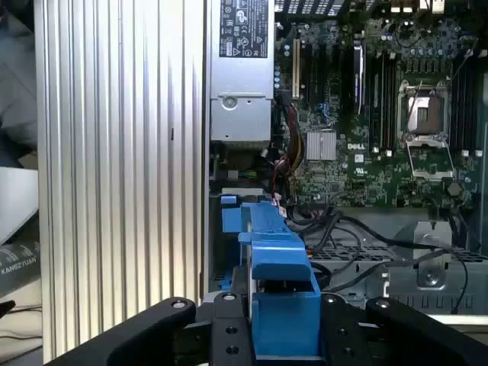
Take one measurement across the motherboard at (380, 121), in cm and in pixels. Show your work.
Real span: about 28.5 cm
Edges: (380, 17), (380, 207)
Apparent span = 207 - 17 = 190 px
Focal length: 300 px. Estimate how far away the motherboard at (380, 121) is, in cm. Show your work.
Depth = focal length * real span / apparent span = 300 * 28.5 / 190 = 45.0 cm
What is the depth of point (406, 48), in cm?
44.7
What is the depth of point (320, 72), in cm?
45.4
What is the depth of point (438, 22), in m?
0.447
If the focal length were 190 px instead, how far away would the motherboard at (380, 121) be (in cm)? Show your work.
Depth = focal length * real span / apparent span = 190 * 28.5 / 190 = 28.5 cm
